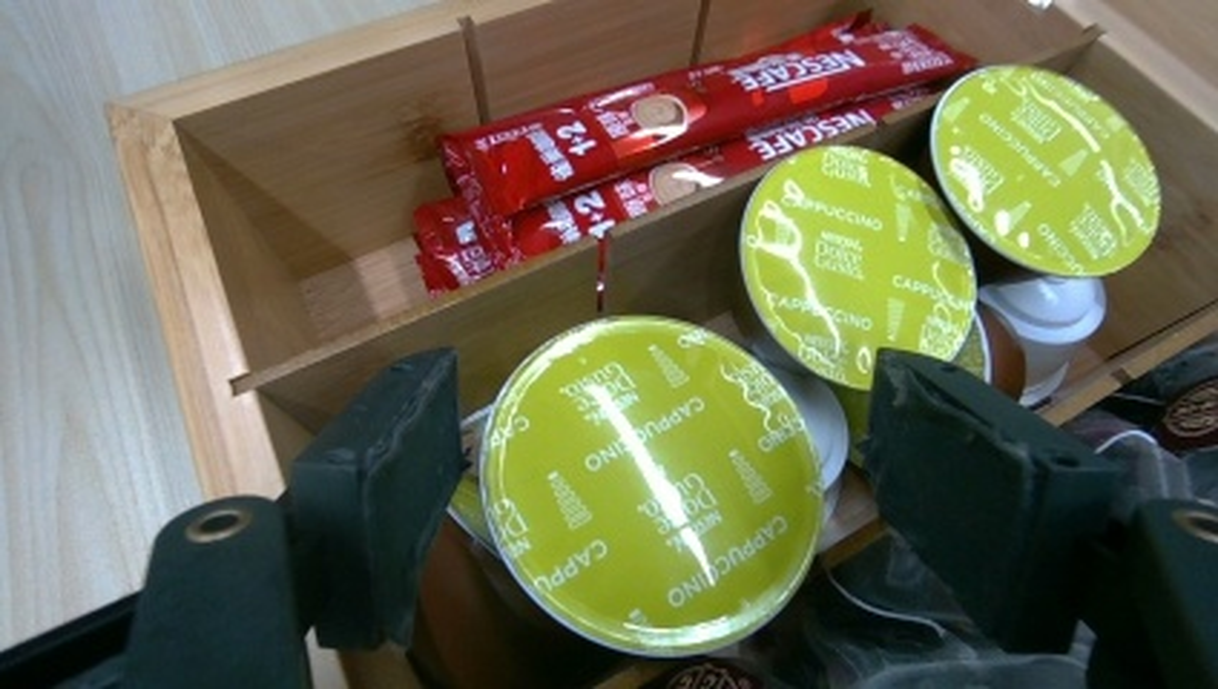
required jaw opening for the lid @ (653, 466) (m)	0.050
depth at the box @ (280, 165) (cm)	15.4
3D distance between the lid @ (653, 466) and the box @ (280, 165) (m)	0.124
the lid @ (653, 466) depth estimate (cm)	9.4
